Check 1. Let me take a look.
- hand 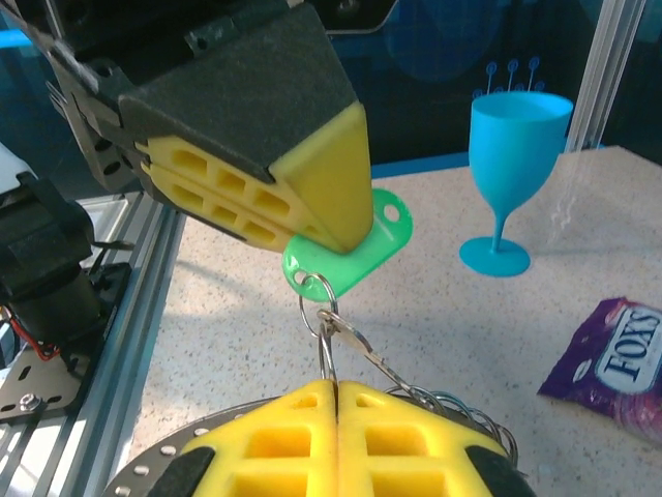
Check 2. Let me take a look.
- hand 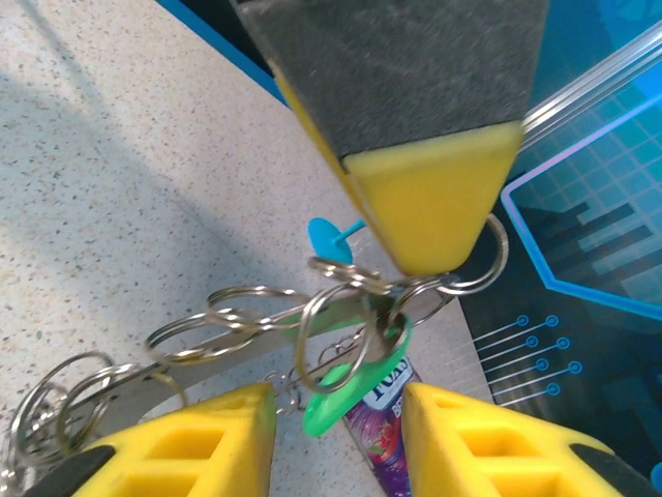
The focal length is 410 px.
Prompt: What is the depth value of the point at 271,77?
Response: 622 millimeters.

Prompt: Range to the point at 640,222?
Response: It's about 577 millimeters away.

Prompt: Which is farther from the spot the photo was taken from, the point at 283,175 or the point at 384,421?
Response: My answer is the point at 283,175.

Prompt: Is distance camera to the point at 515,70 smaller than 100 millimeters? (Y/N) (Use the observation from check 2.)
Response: Y

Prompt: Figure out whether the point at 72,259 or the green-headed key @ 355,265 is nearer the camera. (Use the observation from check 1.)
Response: The green-headed key @ 355,265 is closer to the camera.

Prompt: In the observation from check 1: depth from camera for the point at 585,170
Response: Somewhere near 612 millimeters.

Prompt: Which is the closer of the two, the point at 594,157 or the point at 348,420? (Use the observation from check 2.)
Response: Closer: the point at 348,420

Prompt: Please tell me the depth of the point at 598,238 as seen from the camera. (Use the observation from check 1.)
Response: The camera is 465 millimeters from the point at 598,238.

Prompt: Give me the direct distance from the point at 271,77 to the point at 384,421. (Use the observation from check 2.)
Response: They're about 518 millimeters apart.

